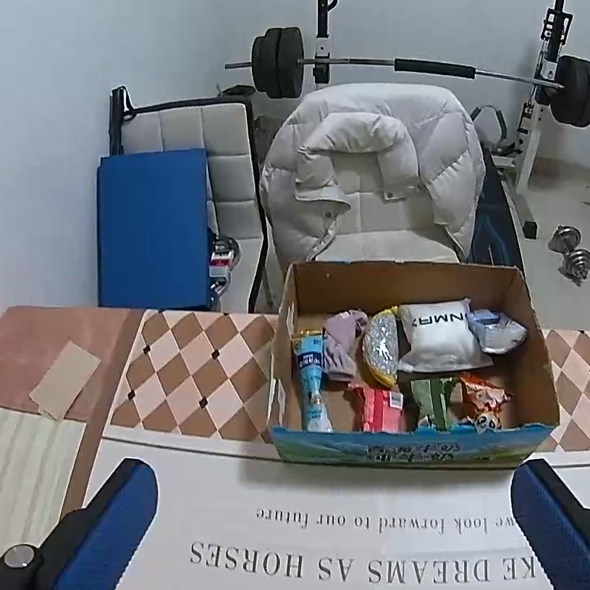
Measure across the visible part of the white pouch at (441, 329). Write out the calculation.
True size ≈ 9.4 cm
Edges: (440, 303), (445, 371)
Size in the image = sqrt((445 - 440)^2 + (371 - 303)^2) = 68 px
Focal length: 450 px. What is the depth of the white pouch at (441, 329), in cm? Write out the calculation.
Distance = focal length * true size / size in the image = 450 * 9.4 / 68 = 62.2 cm
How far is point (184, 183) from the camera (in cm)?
101.2
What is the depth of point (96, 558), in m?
0.076
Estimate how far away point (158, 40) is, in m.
1.092
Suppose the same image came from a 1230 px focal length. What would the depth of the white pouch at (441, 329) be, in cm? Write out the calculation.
Distance = focal length * true size / size in the image = 1230 * 9.4 / 68 = 170.0 cm
